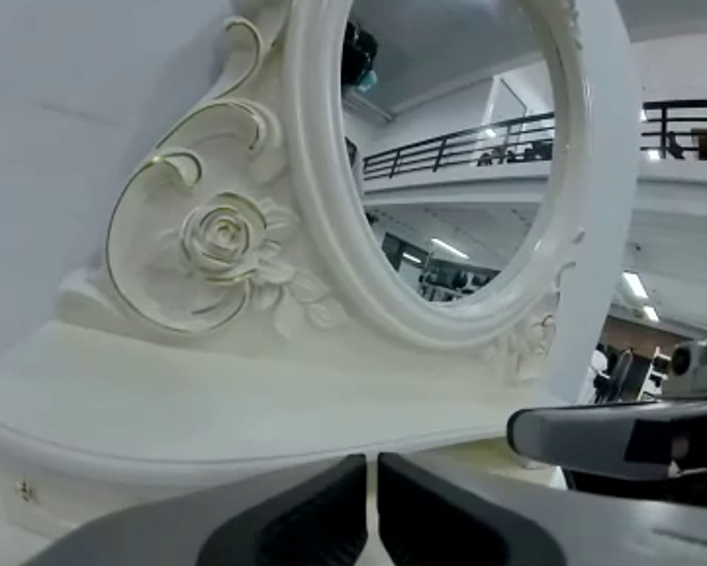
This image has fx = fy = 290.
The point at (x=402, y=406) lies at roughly 25.6 cm from the camera.
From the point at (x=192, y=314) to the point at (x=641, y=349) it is 694.3 cm.
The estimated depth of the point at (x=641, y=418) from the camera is 8.4 cm.
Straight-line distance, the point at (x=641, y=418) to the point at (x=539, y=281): 39.8 cm.
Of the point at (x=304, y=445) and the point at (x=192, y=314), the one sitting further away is the point at (x=192, y=314).
